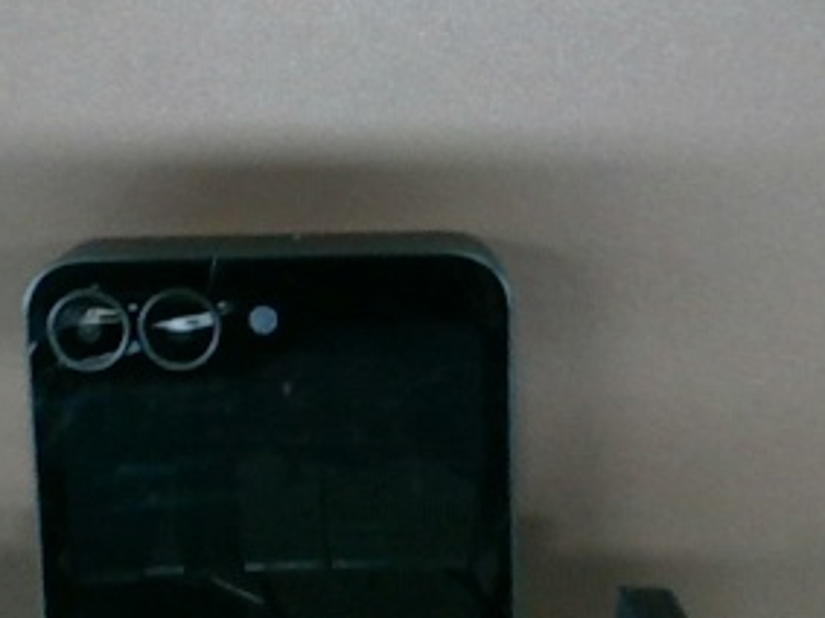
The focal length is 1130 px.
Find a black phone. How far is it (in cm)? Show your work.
Position in the image: (278, 534)
Opposite edges: (39, 509), (508, 500)
Apparent size = √((508 − 39)² + (509 − 500)²) = 469 px
Real size ≈ 6.5 cm
Distance = focal length × real size ÷ apparent size = 1130 × 6.5 ÷ 469 = 15.7 cm
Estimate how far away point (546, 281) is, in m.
0.175
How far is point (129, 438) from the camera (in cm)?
15.4
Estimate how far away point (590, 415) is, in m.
0.178
